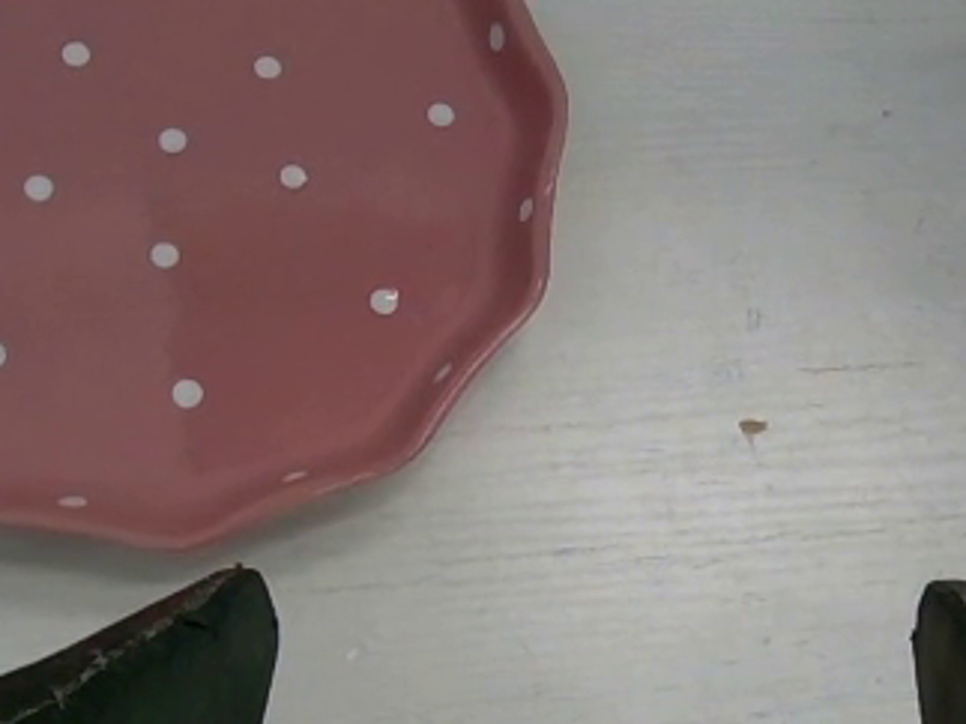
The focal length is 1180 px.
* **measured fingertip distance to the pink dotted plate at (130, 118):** 199 mm
